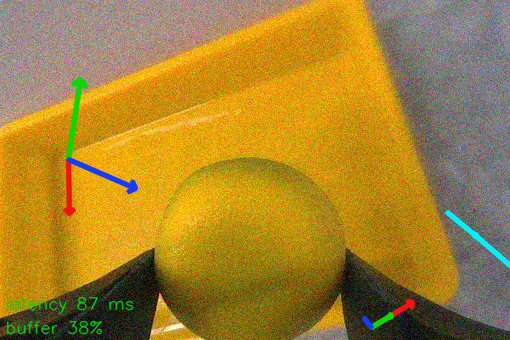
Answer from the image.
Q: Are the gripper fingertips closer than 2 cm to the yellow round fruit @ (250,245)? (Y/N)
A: N
